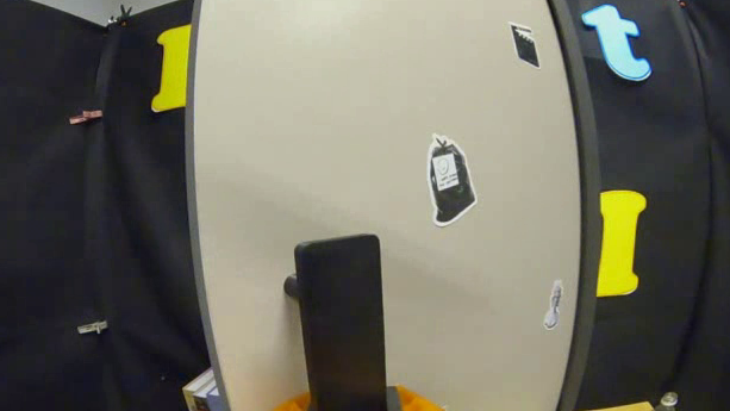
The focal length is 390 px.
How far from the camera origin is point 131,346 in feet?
2.85

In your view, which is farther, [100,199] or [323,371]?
[100,199]

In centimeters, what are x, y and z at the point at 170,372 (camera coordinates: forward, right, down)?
(87.1, -52.6, 51.0)

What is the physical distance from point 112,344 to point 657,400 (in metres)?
1.61

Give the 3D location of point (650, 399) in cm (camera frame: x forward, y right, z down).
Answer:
(77.3, 84.9, 63.5)

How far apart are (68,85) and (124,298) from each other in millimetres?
736

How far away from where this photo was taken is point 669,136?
774 mm

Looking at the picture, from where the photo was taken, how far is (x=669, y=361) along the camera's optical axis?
2.514ft

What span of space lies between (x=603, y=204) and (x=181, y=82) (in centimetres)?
113.6

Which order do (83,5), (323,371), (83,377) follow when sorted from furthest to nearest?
1. (83,5)
2. (83,377)
3. (323,371)

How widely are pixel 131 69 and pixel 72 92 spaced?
202 millimetres

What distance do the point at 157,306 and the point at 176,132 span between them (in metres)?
0.53

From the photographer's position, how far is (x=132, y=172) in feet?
3.00

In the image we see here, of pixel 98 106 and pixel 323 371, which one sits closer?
pixel 323 371

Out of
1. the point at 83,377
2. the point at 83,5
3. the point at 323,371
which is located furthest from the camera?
the point at 83,5

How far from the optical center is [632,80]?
78.8 cm

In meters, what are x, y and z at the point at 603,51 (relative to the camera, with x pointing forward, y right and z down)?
(0.800, 0.612, -0.465)

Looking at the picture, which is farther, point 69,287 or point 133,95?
point 133,95

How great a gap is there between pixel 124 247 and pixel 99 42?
774mm

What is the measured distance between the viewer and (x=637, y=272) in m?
0.80

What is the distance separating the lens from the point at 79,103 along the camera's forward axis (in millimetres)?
890

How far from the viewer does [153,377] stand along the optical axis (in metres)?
0.86

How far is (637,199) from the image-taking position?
0.80 meters
